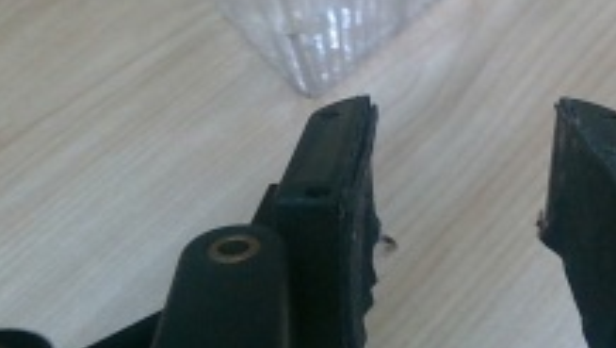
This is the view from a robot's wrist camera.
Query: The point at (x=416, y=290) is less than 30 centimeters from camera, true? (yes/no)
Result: yes
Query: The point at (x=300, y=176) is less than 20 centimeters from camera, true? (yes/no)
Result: yes
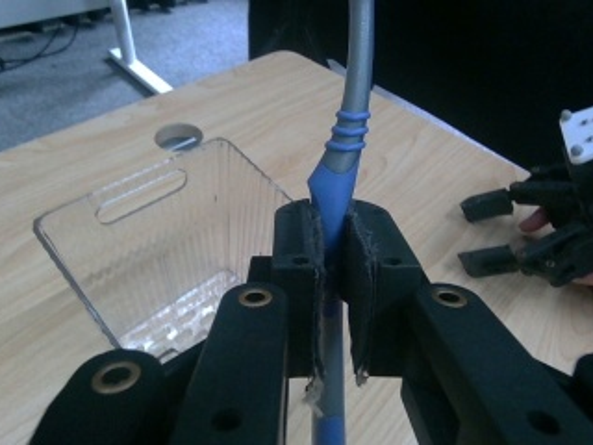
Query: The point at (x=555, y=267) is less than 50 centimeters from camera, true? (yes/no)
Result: yes
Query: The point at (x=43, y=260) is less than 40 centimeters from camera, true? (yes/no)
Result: yes
